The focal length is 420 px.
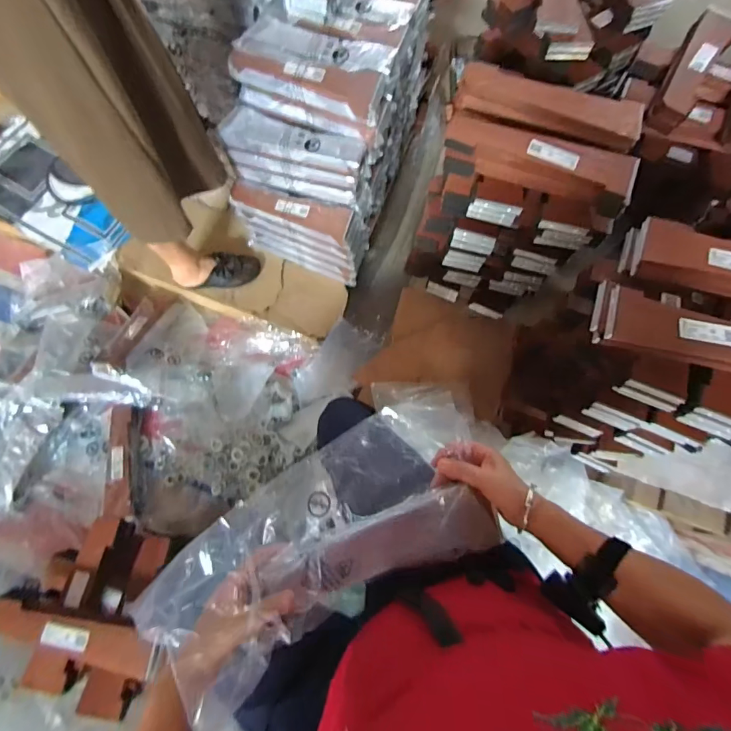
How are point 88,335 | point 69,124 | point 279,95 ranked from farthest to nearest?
point 88,335 → point 279,95 → point 69,124

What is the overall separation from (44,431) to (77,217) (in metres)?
0.603

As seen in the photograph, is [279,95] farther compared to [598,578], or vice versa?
[279,95]

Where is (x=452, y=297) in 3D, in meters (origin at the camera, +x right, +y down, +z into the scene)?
(0.212, -0.166, 1.030)

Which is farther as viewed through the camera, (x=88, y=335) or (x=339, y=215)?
(x=88, y=335)

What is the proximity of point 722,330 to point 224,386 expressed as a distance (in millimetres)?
1030

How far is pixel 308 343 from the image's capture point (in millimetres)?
1104

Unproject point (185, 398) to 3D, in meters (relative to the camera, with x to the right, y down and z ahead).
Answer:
(-0.463, 0.086, 1.082)

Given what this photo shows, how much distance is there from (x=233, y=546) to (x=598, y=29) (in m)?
1.061

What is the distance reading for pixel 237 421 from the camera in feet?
3.580

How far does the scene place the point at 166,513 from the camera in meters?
1.036

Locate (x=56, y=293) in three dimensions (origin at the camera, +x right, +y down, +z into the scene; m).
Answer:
(-0.857, -0.200, 1.168)

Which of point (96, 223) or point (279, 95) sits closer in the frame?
point (279, 95)

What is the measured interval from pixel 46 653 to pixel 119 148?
854mm

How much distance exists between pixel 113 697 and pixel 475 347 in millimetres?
972

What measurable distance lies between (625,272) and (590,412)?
0.229 meters

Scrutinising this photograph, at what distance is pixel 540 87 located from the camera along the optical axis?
67.7cm

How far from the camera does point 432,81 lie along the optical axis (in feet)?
4.046

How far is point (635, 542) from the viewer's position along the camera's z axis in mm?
946

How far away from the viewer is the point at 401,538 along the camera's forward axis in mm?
498

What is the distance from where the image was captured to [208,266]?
1083 mm

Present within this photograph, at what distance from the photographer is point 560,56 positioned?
758 millimetres

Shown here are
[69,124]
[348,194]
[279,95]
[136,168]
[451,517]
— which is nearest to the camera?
[451,517]
